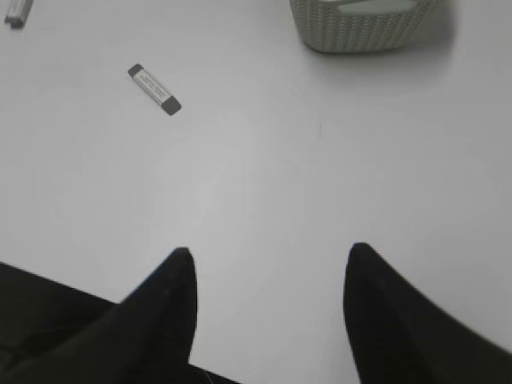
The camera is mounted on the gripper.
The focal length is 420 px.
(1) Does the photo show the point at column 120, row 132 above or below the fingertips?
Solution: above
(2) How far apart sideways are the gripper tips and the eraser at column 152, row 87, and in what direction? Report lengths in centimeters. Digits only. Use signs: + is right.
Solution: -11.1
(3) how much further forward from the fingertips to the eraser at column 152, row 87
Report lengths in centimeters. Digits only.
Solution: 32.2
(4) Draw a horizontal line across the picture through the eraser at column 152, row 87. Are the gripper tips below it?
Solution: yes
